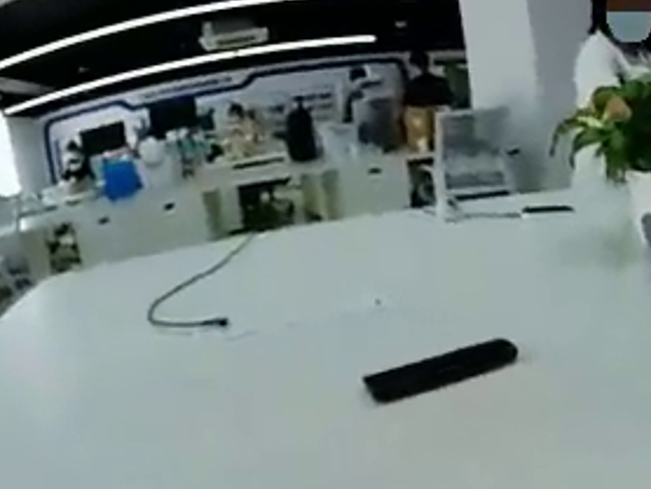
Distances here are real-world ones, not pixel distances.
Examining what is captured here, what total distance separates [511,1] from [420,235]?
2530mm

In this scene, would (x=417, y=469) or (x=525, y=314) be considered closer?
(x=417, y=469)

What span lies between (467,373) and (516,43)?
2928 mm

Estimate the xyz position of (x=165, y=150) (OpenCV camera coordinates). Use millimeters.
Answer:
(-1066, -636, 3151)

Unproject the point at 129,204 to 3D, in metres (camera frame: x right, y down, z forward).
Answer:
(-1.057, -0.228, 2.537)

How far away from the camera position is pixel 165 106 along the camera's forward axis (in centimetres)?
442.6

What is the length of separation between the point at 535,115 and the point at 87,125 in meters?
4.058

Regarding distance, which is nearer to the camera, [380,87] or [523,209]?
[523,209]

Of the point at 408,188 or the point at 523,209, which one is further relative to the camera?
the point at 408,188

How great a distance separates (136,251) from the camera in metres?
2.542

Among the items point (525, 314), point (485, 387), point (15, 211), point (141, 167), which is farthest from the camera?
point (141, 167)

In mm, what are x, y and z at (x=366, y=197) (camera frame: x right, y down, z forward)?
(227, -260, 2743)

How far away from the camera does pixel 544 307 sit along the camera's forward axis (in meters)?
0.539

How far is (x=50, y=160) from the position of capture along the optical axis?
4495 mm

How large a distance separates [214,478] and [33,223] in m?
2.650

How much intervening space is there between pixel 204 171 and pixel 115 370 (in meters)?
2.998

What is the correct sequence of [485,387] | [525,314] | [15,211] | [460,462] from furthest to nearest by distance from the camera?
[15,211], [525,314], [485,387], [460,462]

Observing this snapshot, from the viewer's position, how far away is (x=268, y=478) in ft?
1.077

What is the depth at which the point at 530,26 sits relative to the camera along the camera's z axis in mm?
2591

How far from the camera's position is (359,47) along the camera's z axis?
4.605 meters

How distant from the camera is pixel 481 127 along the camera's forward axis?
2720 mm

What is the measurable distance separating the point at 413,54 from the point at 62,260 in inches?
141.83

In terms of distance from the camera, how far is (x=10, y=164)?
432.2 centimetres
